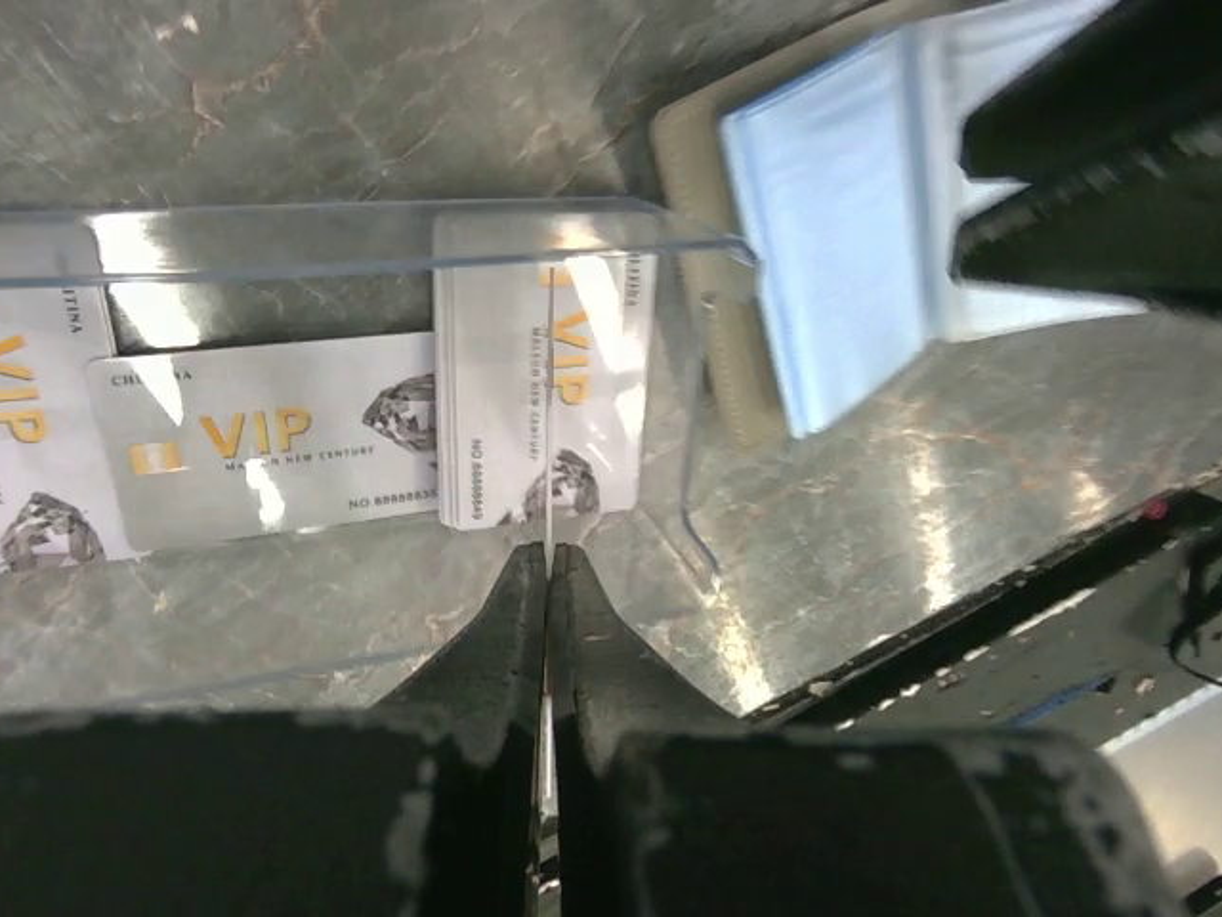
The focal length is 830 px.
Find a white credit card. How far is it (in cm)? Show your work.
Location: (270, 438)
Edge pixels: (107, 456), (435, 428)
Size in pixels = √((435 - 107)² + (456 - 428)²) = 329 px
Actual size ≈ 8.5 cm
Depth = focal length × actual size / size in pixels = 830 × 8.5 / 329 = 21.4 cm
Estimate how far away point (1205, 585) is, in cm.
37.6
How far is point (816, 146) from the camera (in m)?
0.209
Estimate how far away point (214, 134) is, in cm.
18.8
